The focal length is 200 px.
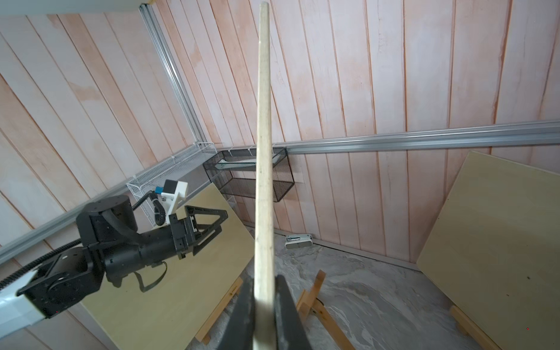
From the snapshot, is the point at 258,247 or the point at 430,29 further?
the point at 430,29

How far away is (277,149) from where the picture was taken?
0.685 meters

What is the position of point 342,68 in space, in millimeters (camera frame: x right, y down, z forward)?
(154, -247, 508)

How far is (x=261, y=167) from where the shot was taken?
0.106 m

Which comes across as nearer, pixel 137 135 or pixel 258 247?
pixel 258 247

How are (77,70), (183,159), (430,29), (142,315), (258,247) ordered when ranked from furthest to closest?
(183,159)
(77,70)
(142,315)
(430,29)
(258,247)

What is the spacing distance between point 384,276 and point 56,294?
72.7 centimetres

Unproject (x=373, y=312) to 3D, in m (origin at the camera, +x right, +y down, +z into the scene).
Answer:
(0.242, 0.335, 0.550)

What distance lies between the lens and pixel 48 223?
0.518 metres

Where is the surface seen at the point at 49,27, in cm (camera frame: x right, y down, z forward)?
(-66.0, -39.4, 52.0)

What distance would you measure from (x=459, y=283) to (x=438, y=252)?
64mm

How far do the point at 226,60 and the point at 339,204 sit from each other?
23.31 inches

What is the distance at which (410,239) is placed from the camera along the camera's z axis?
0.620 m

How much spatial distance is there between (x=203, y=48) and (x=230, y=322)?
2.649 ft

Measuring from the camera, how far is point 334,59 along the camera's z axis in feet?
1.669

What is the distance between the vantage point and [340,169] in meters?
0.642

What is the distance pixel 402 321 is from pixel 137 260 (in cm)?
60.1

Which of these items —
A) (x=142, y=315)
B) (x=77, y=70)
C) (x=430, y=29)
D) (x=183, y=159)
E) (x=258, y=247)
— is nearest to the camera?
(x=258, y=247)

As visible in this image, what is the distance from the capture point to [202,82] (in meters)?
0.756

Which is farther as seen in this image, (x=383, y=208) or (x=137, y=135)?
(x=137, y=135)

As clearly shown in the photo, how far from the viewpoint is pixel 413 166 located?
1.753 feet

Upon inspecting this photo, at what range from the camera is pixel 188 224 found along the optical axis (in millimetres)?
334

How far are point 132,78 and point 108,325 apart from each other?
710 mm
